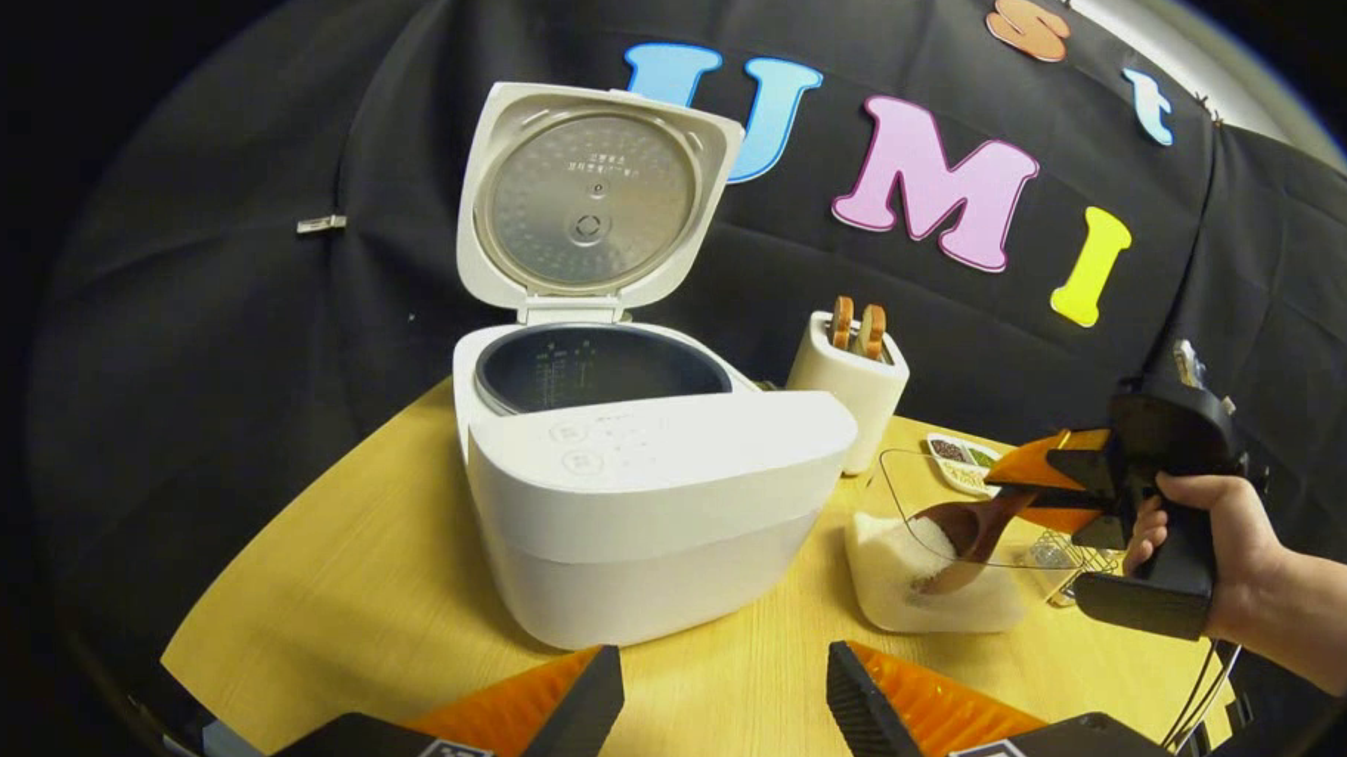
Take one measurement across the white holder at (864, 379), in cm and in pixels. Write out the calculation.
Actual size ≈ 12.8 cm
Opposite edges: (791, 373), (893, 414)
Size in the image = √((893 − 791)² + (414 − 373)²) = 110 px
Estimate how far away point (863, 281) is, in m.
0.686
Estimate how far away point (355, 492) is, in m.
0.350
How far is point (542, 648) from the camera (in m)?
0.285
